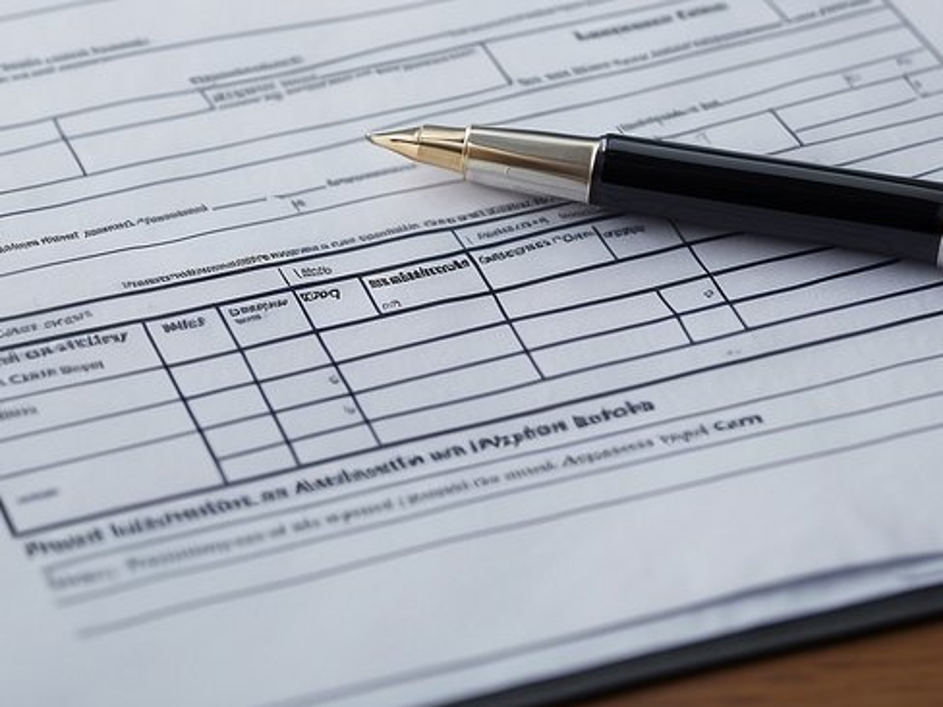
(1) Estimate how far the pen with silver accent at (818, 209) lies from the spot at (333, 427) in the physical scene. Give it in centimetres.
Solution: ~7.7 centimetres
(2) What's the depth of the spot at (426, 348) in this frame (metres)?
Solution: ~0.457 metres
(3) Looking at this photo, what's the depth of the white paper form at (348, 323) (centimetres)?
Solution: ~46.0 centimetres
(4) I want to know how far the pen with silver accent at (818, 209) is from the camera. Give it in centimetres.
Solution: ~47.0 centimetres
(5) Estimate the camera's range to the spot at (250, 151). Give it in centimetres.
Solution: ~48.6 centimetres
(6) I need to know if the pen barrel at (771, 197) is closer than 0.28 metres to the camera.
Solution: no
